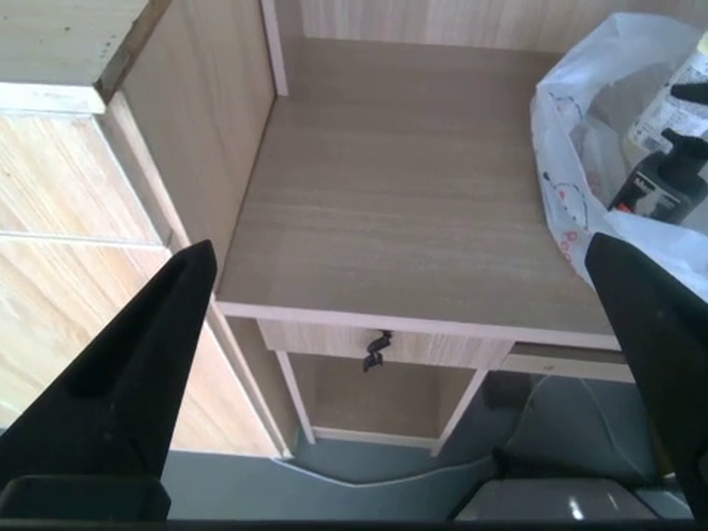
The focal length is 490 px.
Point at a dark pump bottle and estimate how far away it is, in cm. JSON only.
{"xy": [664, 191], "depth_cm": 46.2}
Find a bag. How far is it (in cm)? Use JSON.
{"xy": [598, 89], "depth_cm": 60.7}
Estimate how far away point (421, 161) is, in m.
0.61
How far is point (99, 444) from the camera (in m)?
0.08
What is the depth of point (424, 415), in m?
1.06
